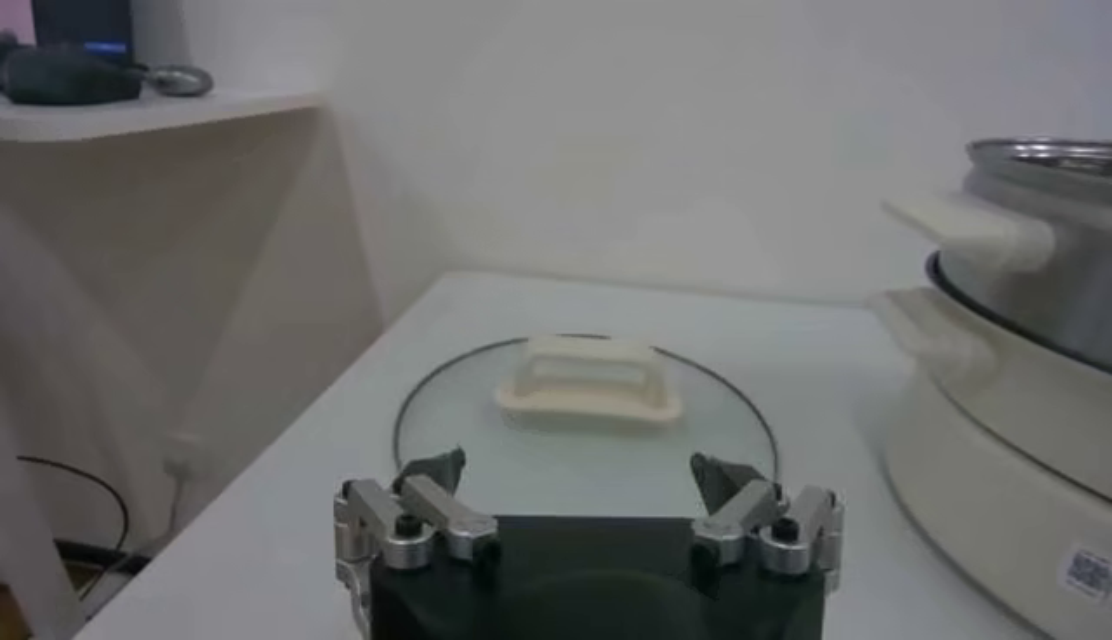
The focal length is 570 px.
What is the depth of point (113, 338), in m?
0.900
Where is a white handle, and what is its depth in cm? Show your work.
Location: (1005, 240)
Opposite edges: (886, 200), (1050, 257)
Span in the image = sqrt((1050 - 886)**2 + (257 - 200)**2) = 174 px
Physical span ~ 8.3 cm
Distance from the camera = focal length * physical span / span in the image = 570 * 8.3 / 174 = 27.2 cm
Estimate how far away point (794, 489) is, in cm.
38.5
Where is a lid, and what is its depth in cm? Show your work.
Location: (588, 466)
Opposite edges: (398, 426), (768, 433)
Span in the image = sqrt((768 - 398)**2 + (433 - 426)**2) = 370 px
Physical span ~ 28.2 cm
Distance from the camera = focal length * physical span / span in the image = 570 * 28.2 / 370 = 43.4 cm
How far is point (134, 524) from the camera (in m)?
1.089
